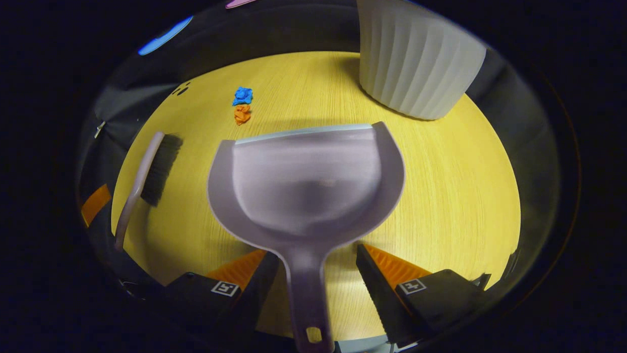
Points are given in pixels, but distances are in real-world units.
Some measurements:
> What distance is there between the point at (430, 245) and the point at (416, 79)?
About 22.7 cm
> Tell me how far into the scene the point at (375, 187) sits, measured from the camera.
About 15.6 cm
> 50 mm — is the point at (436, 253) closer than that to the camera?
No
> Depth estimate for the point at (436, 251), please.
About 12.3 cm
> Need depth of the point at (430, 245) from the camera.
About 12.7 cm
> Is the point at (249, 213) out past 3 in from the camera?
Yes
